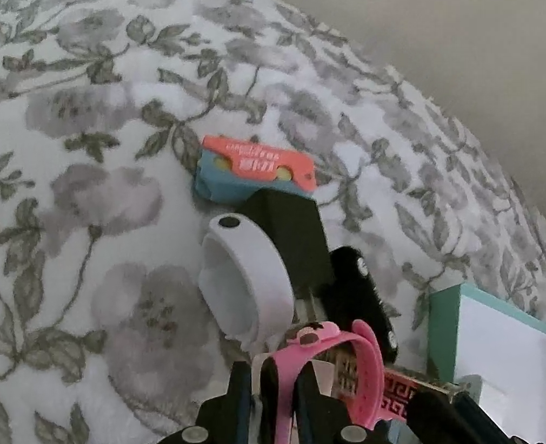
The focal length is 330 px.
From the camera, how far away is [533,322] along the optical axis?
0.25 m

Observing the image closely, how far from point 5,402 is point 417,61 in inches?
20.88

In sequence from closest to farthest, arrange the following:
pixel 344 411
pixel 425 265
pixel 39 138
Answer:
1. pixel 344 411
2. pixel 39 138
3. pixel 425 265

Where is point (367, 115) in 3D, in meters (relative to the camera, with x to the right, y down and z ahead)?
(0.088, -0.104, 0.295)

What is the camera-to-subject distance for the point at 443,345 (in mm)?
195

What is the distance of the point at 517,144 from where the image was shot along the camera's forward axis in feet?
1.35

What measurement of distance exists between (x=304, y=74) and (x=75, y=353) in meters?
0.28

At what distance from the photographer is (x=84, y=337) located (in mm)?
135

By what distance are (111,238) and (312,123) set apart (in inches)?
6.60

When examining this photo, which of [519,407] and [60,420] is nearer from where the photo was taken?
[60,420]

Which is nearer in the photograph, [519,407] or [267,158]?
[267,158]

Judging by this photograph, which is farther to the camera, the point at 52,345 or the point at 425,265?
the point at 425,265

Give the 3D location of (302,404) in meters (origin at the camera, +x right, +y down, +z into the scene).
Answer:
(0.009, 0.054, 0.089)

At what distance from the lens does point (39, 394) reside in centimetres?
11.3

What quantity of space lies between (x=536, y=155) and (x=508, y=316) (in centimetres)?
32.2

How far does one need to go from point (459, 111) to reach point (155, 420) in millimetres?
513

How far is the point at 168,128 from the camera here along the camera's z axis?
0.674ft

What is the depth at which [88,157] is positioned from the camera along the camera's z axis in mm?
176

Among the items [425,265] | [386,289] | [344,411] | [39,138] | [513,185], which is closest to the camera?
[344,411]

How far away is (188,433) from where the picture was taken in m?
0.07

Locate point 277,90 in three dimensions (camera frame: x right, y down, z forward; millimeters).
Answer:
(4, -110, 261)

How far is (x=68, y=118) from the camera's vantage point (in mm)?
179

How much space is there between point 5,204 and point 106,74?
0.395 feet
